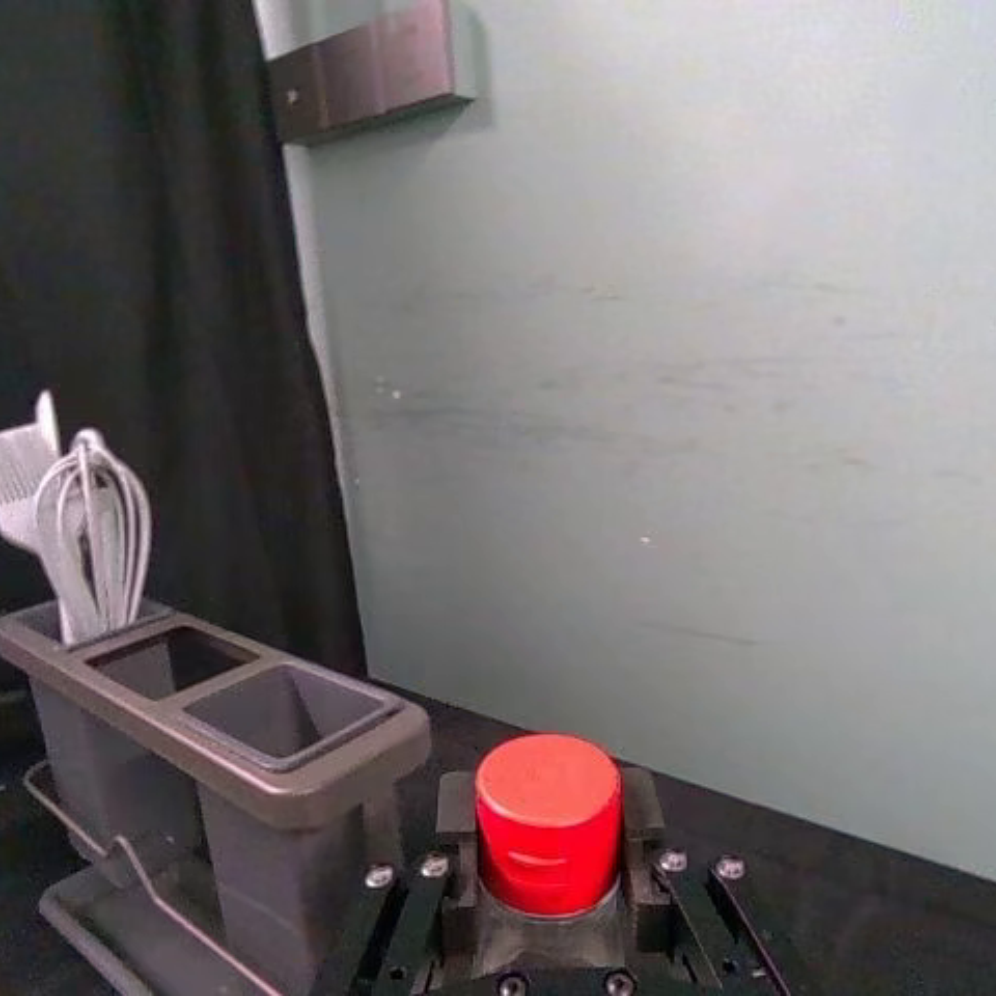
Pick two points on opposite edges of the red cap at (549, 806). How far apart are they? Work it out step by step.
Physical size ≈ 3.0 cm
Endpoints: (549, 735), (549, 916)
Size in the image = 916 − 735 = 181 px
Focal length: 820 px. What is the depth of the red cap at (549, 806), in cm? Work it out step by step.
Distance = focal length × physical size ÷ size in the image = 820 × 3.0 ÷ 181 = 13.6 cm
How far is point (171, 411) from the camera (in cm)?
95.3
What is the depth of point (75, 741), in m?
0.357
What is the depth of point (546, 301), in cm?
81.3
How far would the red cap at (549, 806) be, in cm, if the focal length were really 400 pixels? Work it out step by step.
Distance = focal length × physical size ÷ size in the image = 400 × 3.0 ÷ 181 = 6.6 cm
